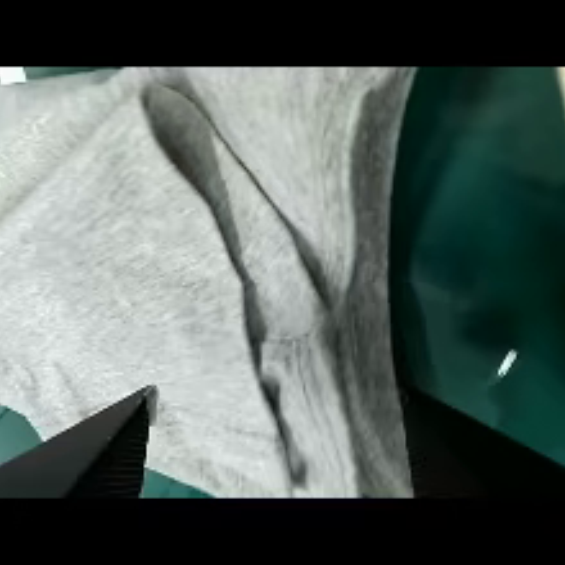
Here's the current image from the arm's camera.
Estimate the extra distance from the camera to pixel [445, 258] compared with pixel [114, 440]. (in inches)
about 1.3 inches

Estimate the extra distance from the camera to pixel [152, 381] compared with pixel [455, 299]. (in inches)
about 2.7 inches

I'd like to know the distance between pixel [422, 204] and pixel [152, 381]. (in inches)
about 5.2 inches

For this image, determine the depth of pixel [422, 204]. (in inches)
about 6.4 inches

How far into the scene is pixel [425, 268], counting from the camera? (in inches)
about 6.6 inches

